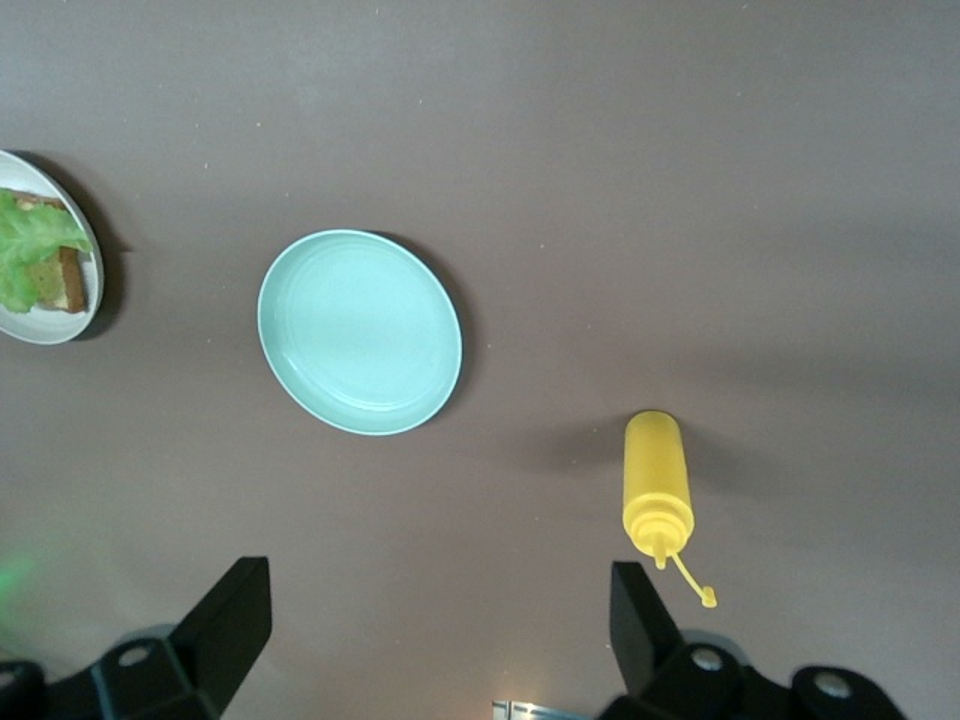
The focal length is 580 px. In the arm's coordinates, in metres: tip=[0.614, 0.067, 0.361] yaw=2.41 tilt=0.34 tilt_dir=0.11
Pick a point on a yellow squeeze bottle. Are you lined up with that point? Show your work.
Yellow squeeze bottle: pixel (657, 510)
Going straight down, the gripper lands at: (564, 281)
Error right in the picture ≈ 0.078 m
Error up in the picture ≈ -0.110 m
Picture right, in the arm's axes = (cos(yaw), sin(yaw)) = (cos(2.41), sin(2.41)) = (-0.744, 0.668)
Picture up, in the arm's axes = (-sin(yaw), cos(yaw)) = (-0.668, -0.744)
Move = error right × picture right + error up × picture up = 0.078 × (-0.744, 0.668) + (-0.110) × (-0.668, -0.744) = (0.015, 0.134) m
New position = tip + move = (0.614, 0.067) + (0.015, 0.134) = (0.629, 0.201) m
Distance to move = √(0.015² + 0.134²) = 0.135 m
Lined up (within 0.02 m)? 0.135 ≥ 0.02, so no
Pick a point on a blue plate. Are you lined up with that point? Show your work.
Blue plate: pixel (357, 326)
Going straight down, the gripper lands at: (564, 281)
Error right in the picture ≈ -0.192 m
Error up in the picture ≈ -0.050 m
Picture right, in the arm's axes = (cos(yaw), sin(yaw)) = (cos(2.41), sin(2.41)) = (-0.744, 0.668)
Picture up, in the arm's axes = (-sin(yaw), cos(yaw)) = (-0.668, -0.744)
Move = error right × picture right + error up × picture up = -0.192 × (-0.744, 0.668) + (-0.050) × (-0.668, -0.744) = (0.176, -0.091) m
New position = tip + move = (0.614, 0.067) + (0.176, -0.091) = (0.790, -0.024) m
Distance to move = √(0.176² + (-0.091)²) = 0.198 m
Lined up (within 0.02 m)? 0.198 ≥ 0.02, so no
